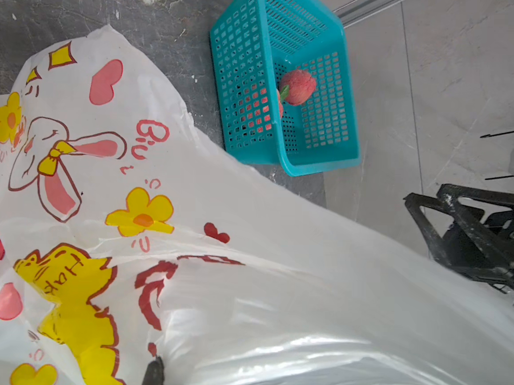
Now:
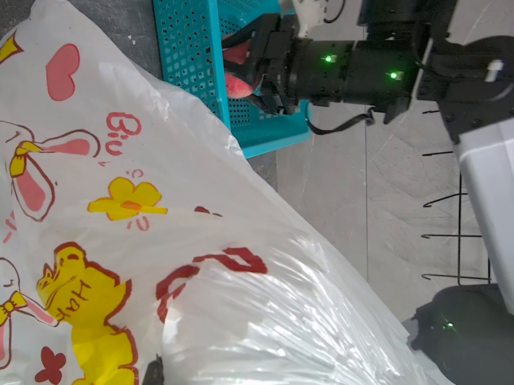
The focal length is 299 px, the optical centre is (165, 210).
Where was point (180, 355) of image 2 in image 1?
moved
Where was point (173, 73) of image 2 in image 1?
[229, 104]
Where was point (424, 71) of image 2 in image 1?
moved
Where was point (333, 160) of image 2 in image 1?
[386, 188]
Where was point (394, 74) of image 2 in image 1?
moved
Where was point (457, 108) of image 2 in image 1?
moved
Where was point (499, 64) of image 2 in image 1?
moved
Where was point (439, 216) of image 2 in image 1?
out of view
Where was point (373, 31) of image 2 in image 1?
moved
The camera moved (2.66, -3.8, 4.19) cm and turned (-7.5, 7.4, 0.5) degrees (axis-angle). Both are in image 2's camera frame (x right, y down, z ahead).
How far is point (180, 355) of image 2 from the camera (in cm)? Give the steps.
Match in image 1: it moved, so can't triangulate
Depth by eye ≈ 9.0 cm
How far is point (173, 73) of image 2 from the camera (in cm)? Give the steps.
Match in image 1: (229, 104)
Lens distortion: small, but non-square pixels can throw off triangulation
Depth by eye ≈ 37.4 cm
